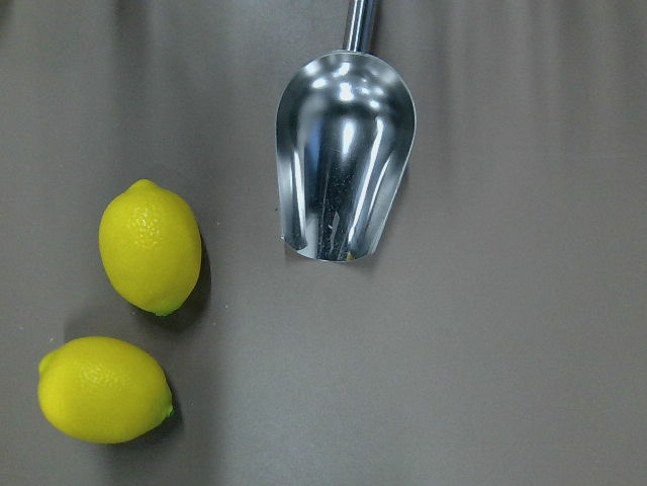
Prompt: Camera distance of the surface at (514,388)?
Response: Around 14.7 in

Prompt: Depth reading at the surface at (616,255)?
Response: Around 14.8 in

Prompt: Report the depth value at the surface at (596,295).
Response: Around 14.8 in

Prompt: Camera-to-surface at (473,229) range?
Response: Around 14.6 in

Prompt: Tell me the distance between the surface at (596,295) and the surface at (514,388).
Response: Around 3.9 in

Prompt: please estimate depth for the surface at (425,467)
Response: Around 14.7 in

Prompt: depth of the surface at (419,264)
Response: Around 14.5 in

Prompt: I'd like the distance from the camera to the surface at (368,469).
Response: Around 14.6 in

